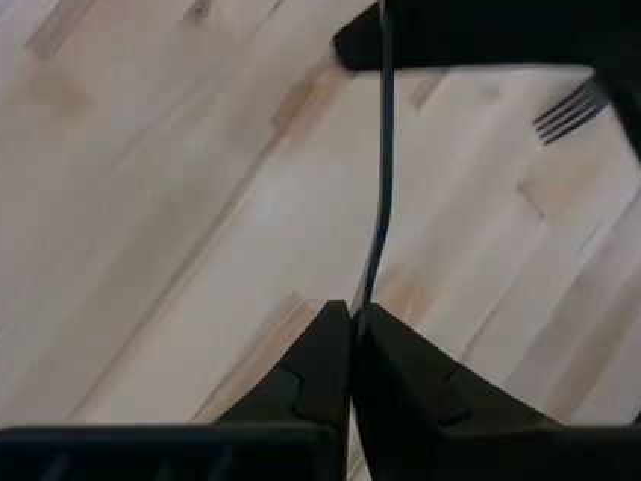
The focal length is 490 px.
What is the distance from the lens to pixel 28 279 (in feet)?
0.760

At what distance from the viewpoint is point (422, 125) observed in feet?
0.963

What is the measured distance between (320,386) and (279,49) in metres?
0.224

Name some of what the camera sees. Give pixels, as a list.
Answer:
- black utensil (384, 140)

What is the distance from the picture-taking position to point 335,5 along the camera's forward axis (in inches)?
10.31

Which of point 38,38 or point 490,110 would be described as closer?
point 38,38

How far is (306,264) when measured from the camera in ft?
0.926

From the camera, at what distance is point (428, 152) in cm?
29.8

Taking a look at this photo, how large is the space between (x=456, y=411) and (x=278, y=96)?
22.4 cm

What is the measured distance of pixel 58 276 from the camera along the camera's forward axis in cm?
23.6

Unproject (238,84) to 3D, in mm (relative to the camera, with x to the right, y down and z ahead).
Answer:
(-42, -80, 251)

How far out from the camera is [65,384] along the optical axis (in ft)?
0.809

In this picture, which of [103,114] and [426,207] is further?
[426,207]

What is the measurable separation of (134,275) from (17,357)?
0.222 feet

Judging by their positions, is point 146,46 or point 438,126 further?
point 438,126

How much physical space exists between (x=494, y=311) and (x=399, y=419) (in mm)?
288

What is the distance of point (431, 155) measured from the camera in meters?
0.299

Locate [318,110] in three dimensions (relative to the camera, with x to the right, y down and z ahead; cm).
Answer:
(-0.1, -7.1, 26.9)
